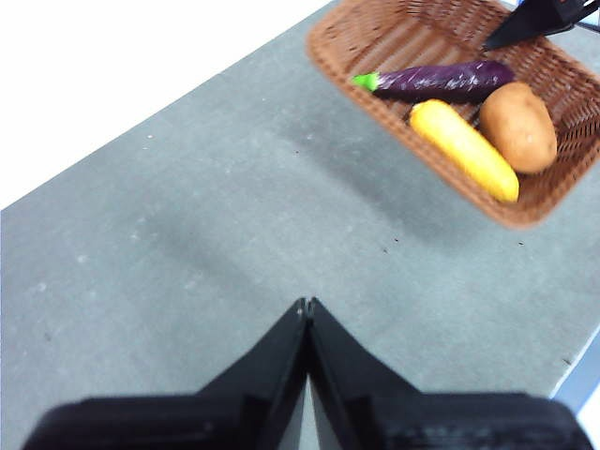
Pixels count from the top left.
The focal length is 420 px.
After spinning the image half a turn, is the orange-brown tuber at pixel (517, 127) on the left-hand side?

Yes

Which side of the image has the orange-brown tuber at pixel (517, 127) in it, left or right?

Right

